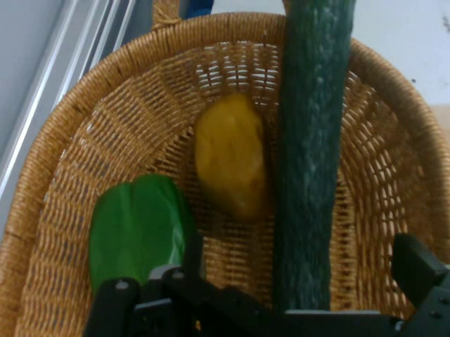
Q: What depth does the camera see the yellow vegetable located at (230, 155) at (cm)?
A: 27.9 centimetres
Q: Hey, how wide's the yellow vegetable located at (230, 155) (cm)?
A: 4.8 centimetres
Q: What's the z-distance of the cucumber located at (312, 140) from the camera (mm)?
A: 238 millimetres
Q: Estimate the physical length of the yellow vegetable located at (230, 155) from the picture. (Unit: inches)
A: 3.5 inches
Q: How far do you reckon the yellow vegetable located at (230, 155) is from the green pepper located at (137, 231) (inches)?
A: 3.0 inches
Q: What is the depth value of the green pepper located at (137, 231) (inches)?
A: 10.1 inches
